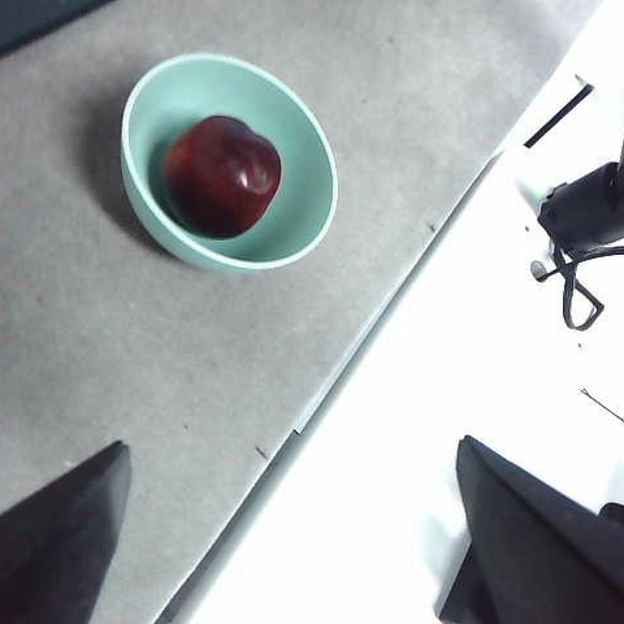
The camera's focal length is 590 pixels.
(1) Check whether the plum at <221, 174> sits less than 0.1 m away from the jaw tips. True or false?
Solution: False
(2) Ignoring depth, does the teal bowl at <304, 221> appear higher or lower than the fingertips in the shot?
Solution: Higher
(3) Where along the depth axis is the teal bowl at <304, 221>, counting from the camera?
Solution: 0.340 m
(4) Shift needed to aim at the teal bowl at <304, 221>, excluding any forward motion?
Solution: 0.004 m right, then 0.001 m up
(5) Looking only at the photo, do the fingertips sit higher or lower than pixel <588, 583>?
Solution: Higher
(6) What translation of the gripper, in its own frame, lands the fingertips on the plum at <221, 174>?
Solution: 0.039 m left, then 0.032 m up, then 0.199 m forward
